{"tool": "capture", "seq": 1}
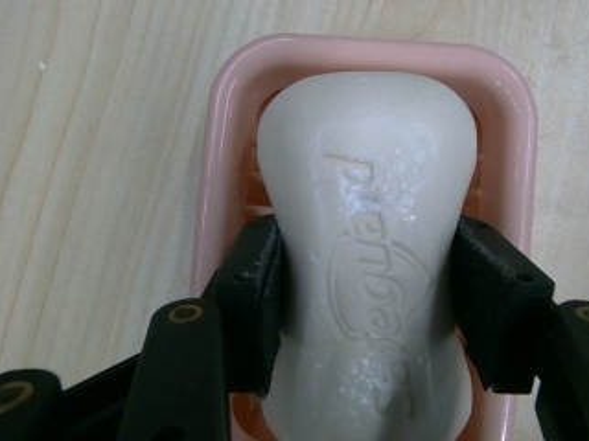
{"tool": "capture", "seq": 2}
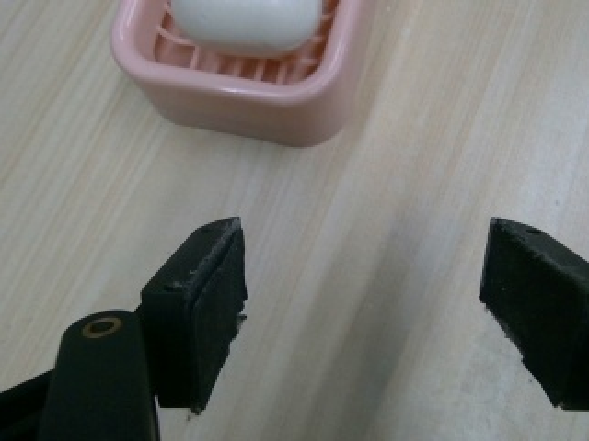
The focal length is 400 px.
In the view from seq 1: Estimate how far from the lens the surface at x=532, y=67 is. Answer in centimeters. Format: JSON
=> {"value_cm": 12.5}
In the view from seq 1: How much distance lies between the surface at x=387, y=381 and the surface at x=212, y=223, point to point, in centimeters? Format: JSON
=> {"value_cm": 6.0}
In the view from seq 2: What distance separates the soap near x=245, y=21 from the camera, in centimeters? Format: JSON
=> {"value_cm": 12.8}
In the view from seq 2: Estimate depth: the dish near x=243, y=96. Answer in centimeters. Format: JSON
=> {"value_cm": 13.4}
